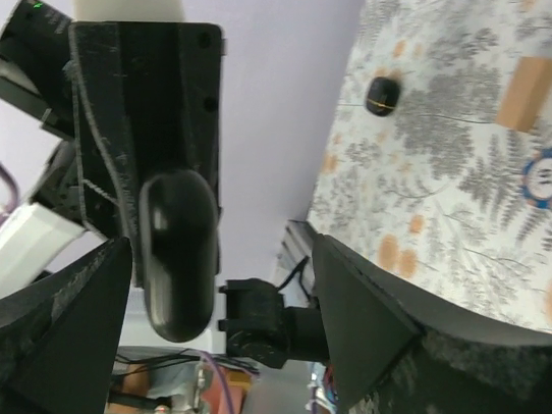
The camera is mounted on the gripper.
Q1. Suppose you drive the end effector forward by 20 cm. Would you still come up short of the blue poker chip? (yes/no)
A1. no

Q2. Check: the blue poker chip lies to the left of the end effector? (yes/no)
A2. no

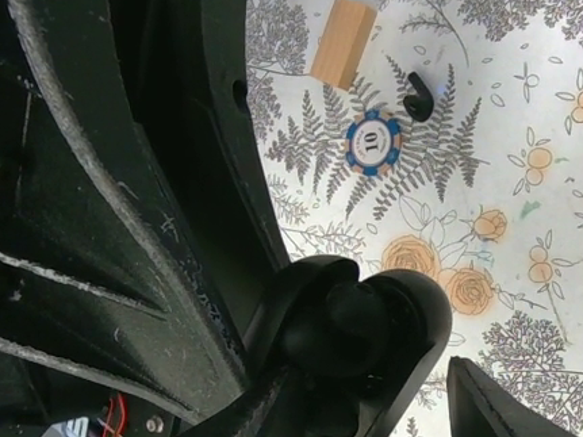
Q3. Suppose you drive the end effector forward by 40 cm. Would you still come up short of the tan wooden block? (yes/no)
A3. no

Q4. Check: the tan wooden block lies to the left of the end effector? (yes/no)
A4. yes

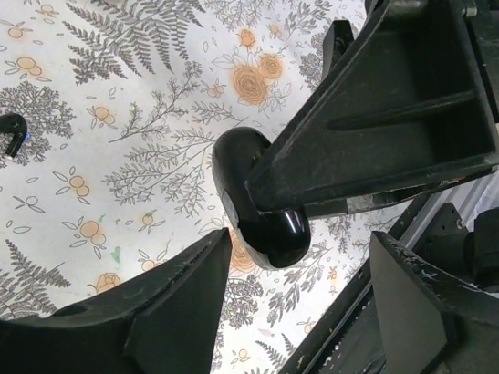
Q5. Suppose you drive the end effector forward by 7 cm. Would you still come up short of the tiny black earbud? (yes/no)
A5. yes

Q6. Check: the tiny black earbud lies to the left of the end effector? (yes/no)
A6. yes

